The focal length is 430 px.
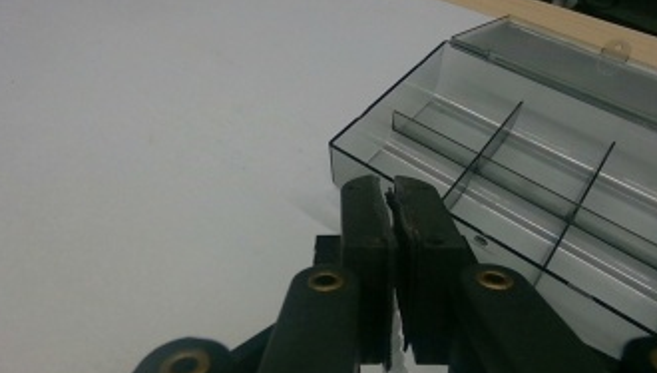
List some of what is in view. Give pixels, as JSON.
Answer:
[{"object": "open clear box", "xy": [564, 178]}]

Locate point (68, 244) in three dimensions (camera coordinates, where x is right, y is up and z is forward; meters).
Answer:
(-0.145, -0.032, 0.248)

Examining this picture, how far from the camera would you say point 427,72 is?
283 mm

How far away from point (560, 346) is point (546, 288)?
0.489 feet

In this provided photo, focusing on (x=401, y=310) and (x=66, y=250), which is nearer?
(x=401, y=310)

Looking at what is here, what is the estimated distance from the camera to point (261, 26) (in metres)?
0.385

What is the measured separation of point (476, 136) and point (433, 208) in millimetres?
218

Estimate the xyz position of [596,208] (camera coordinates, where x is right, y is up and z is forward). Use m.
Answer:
(0.158, -0.013, 0.247)

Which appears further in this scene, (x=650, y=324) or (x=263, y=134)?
(x=263, y=134)

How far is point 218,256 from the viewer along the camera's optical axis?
24.0cm

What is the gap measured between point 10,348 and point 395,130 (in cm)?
23.6

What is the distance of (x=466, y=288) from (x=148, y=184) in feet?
0.810

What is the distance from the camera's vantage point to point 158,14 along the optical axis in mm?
403

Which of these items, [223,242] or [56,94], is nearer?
[223,242]

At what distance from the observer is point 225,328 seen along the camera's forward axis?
0.214 metres

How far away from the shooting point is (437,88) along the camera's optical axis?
308 mm

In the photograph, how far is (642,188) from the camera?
0.831ft

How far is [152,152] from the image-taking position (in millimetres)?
292
